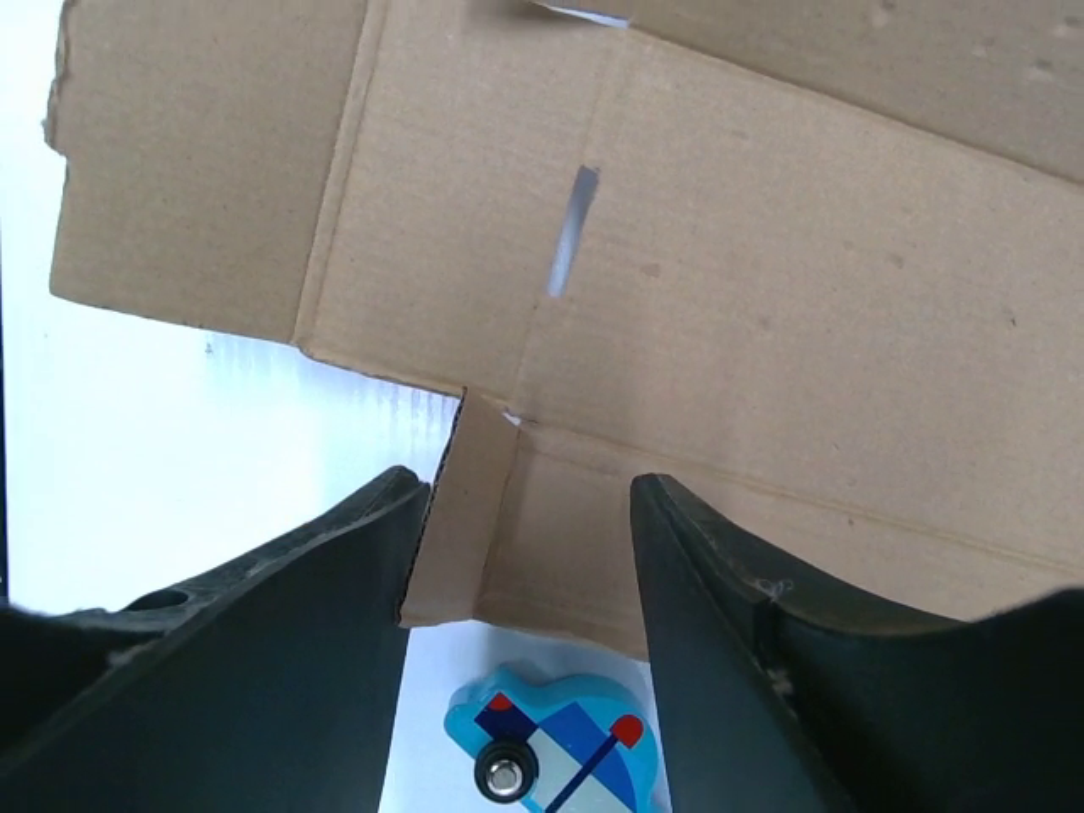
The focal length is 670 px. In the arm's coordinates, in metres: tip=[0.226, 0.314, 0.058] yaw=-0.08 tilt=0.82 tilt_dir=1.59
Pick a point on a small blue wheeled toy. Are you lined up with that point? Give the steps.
Small blue wheeled toy: at (566, 746)
Where the gripper would land, going straight down: (534, 471)
Offset right in the image ≈ 0.008 m
Offset up in the image ≈ -0.077 m
Image right, in the arm's axes = (cos(yaw), sin(yaw)) = (cos(-0.08), sin(-0.08)) = (0.997, -0.080)
Image up, in the arm's axes = (-sin(yaw), cos(yaw)) = (0.080, 0.997)
Move = offset right * image right + offset up * image up = 0.008 * (0.997, -0.080) + (-0.077) * (0.080, 0.997) = (0.002, -0.077) m
Goal = tip + move = (0.226, 0.314) + (0.002, -0.077) = (0.228, 0.237) m
Distance to move = sqrt(0.002^2 + (-0.077)^2) = 0.077 m
Lined up (within 0.02 m)? 0.077 >= 0.02, so no
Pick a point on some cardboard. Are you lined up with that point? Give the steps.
Cardboard: at (815, 317)
Where the gripper would land, going straight down: (534, 471)
Offset right in the image ≈ 0.069 m
Offset up in the image ≈ 0.040 m
Image right, in the arm's axes = (cos(yaw), sin(yaw)) = (cos(-0.08), sin(-0.08)) = (0.997, -0.080)
Image up, in the arm's axes = (-sin(yaw), cos(yaw)) = (0.080, 0.997)
Move = offset right * image right + offset up * image up = 0.069 * (0.997, -0.080) + 0.040 * (0.080, 0.997) = (0.072, 0.034) m
Goal = tip + move = (0.226, 0.314) + (0.072, 0.034) = (0.298, 0.348) m
Distance to move = sqrt(0.072^2 + 0.034^2) = 0.080 m
Lined up (within 0.02 m)? 0.080 >= 0.02, so no
